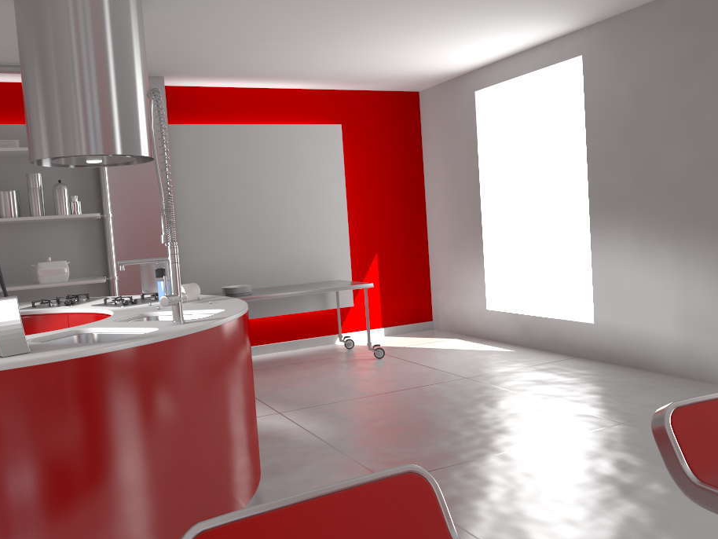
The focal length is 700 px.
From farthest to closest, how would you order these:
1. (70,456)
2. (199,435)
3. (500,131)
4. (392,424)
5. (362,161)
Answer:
(362,161) > (500,131) > (392,424) > (199,435) > (70,456)

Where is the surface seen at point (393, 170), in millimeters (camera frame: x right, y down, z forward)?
(373, -1063, 7458)

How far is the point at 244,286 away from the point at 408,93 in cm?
296

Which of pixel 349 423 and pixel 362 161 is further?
pixel 362 161

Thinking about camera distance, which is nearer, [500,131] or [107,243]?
[107,243]

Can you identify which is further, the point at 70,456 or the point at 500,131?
the point at 500,131

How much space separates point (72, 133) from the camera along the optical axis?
3456 mm

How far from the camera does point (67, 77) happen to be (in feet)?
11.3

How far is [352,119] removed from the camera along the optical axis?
7.22 m

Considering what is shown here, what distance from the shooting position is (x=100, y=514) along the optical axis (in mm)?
2186

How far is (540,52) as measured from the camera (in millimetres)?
5834

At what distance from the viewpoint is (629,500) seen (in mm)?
2902

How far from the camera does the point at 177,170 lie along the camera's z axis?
6.15 meters

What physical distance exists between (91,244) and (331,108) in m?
2.75

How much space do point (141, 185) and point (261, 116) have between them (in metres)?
1.47

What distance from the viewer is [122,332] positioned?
265 cm

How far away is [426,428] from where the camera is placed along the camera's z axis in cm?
406

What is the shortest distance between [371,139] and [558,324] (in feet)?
9.11

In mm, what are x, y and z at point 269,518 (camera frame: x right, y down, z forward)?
(-117, 324, 905)

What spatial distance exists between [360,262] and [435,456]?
12.8ft

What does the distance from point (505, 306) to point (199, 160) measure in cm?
325

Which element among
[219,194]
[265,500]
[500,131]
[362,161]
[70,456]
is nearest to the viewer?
[70,456]

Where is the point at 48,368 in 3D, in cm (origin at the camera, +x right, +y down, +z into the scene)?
(-94, 30, 208)
